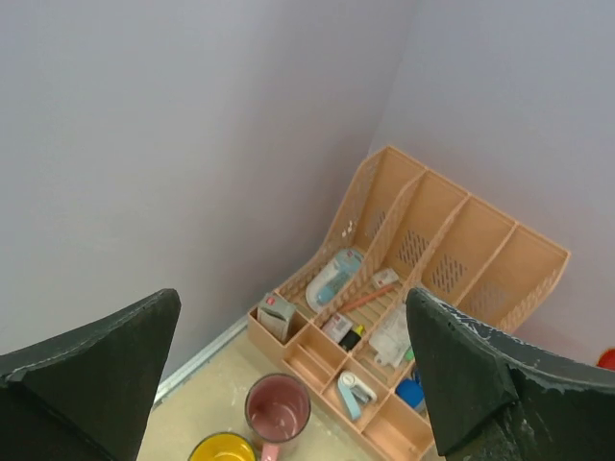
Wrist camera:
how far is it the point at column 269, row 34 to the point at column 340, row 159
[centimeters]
~31.7 cm.

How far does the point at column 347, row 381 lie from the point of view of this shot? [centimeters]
~58.6 cm.

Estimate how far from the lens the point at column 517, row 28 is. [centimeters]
~50.3 cm.

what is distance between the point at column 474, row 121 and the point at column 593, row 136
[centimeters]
~16.2 cm.

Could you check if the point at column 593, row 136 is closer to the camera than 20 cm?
No.

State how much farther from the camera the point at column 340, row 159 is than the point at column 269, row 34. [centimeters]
~29.4 cm.

